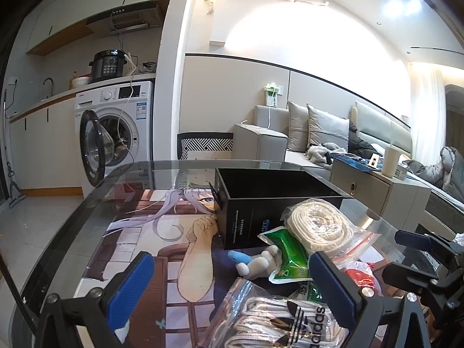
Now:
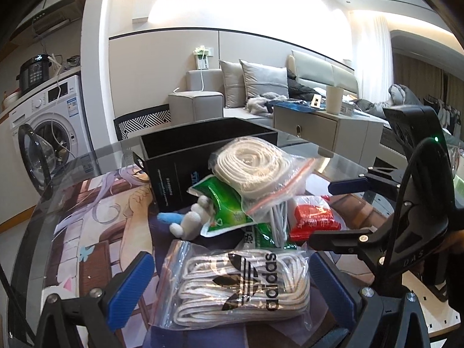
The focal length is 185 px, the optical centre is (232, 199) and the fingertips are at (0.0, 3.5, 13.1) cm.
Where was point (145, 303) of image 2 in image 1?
[196, 325]
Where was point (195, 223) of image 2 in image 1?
[262, 268]
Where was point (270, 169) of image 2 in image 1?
[336, 235]
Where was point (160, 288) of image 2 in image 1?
[217, 317]
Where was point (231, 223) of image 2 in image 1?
[295, 276]
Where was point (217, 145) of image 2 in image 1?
[292, 200]
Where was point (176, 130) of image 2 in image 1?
[254, 174]
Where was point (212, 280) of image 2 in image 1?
[269, 320]
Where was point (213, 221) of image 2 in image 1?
[280, 271]
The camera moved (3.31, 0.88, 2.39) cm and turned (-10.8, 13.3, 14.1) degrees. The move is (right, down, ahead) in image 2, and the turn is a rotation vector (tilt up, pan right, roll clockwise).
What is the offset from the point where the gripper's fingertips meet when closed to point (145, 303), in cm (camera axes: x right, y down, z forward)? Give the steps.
Match in image 1: (196, 325)
Lens distortion: too large to triangulate
Depth by eye ≈ 12.3 cm
Right of the camera ≈ -7.2 cm
Down from the camera ≈ 8.7 cm
From the fingertips = (right, down, depth) − fingertips = (-7.2, 8.7, 12.3) − (0.0, 3.5, 13.1) = (-7.2, 5.2, -0.8) cm
If I closed now, would that point be between the fingertips? no
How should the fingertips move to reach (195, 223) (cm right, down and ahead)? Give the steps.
Match in image 1: (262, 268)
Lens distortion: too large to triangulate
Depth by eye ≈ 16.1 cm
Right of the camera = (x − centre x) × depth ÷ focal length = (195 − 232) × 16.1 ÷ 185 = -3.2 cm
Down from the camera = (y − centre y) × depth ÷ focal length = (223 − 199) × 16.1 ÷ 185 = 2.1 cm
From the fingertips = (right, down, depth) − fingertips = (-3.2, 2.1, 16.1) − (0.0, 3.5, 13.1) = (-3.2, -1.4, 3.0) cm
If I closed now, would that point be between the fingertips? no
